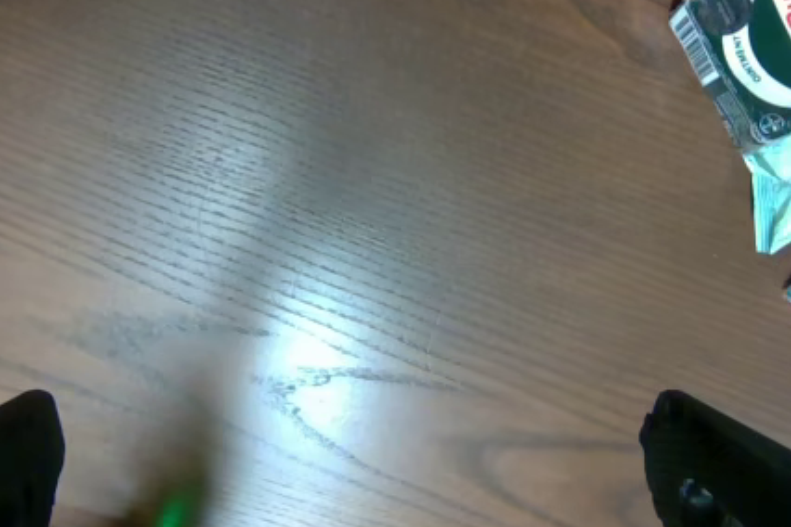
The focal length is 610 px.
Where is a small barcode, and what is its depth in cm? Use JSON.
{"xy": [682, 21], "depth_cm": 23.0}
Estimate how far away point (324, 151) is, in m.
0.267
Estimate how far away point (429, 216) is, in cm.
27.9
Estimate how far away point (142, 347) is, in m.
0.311
